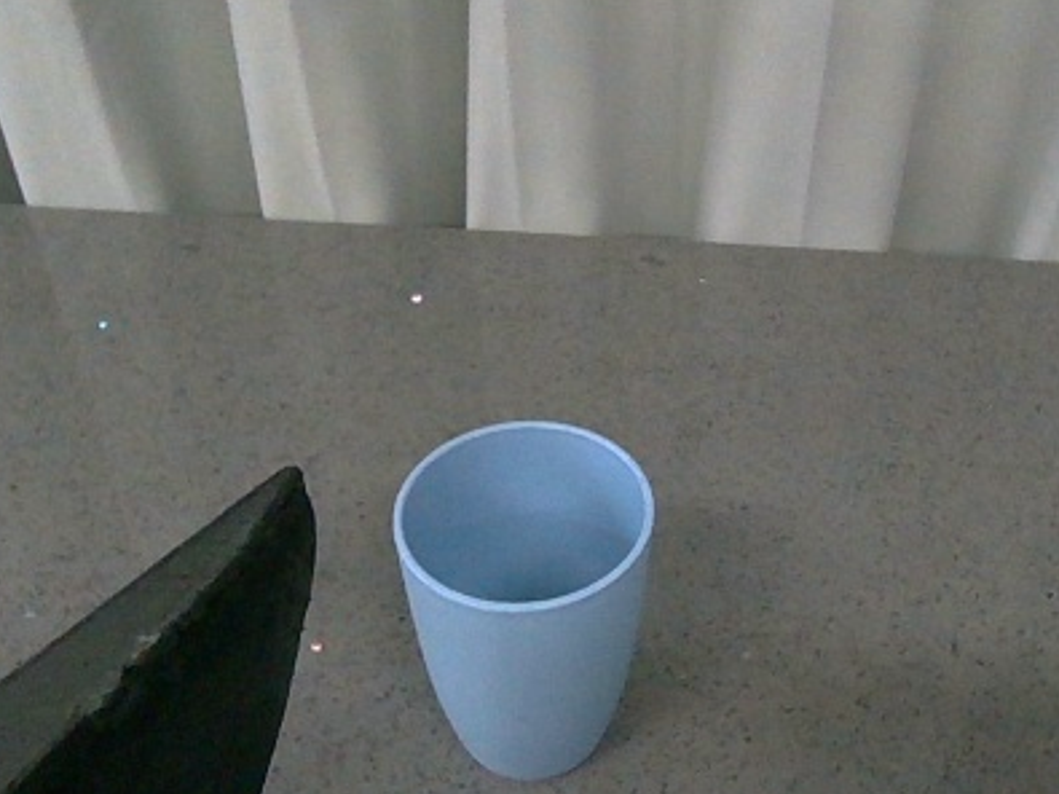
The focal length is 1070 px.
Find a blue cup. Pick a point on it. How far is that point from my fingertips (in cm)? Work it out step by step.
Where the fingertips would meet: pixel (744, 509), depth: about 10.2 cm
Blue cup: pixel (524, 521), depth: about 38.5 cm
Forward = object depth - fingertip depth = 38.5 - 10.2 = 28.3 cm
Right of the fingertips: about -5.4 cm
Down from the fingertips: about 6.4 cm
Total distance = sqrt(forward^2 + right^2 + down^2) = sqrt(28.3^2 + (-5.4)^2 + 6.4^2) = 29.5 cm
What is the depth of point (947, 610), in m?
0.436
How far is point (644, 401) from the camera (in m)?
0.549
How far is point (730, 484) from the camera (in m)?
0.497
